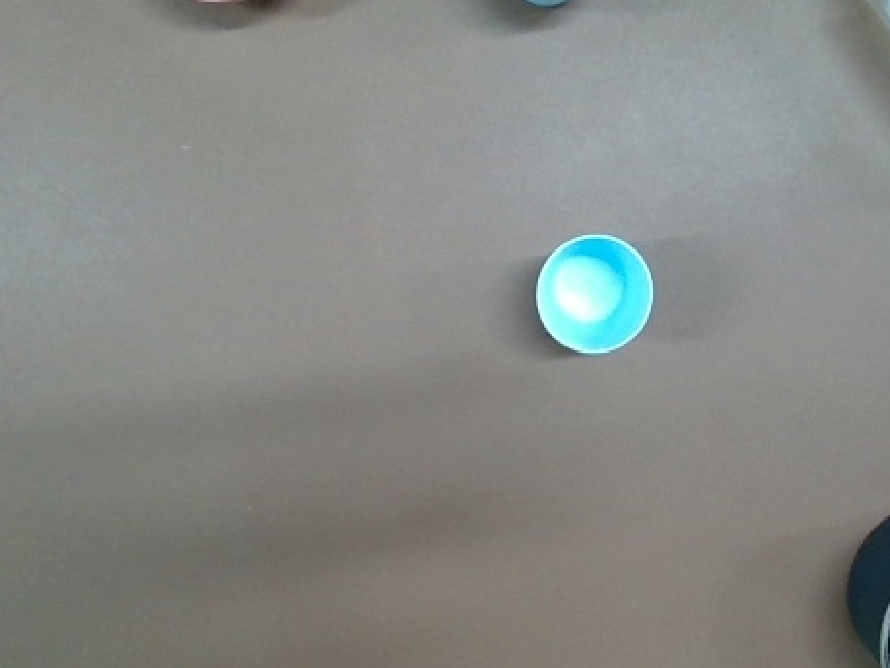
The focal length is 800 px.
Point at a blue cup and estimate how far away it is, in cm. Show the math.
Pixel: (596, 285)
Endpoints: (594, 236), (594, 353)
Span in the image = 353 − 236 = 117 px
Physical span ≈ 8.3 cm
Distance = focal length × physical span / span in the image = 800 × 8.3 / 117 = 56.8 cm
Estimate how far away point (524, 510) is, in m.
0.642
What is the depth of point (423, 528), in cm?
64.5
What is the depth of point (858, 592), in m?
0.634
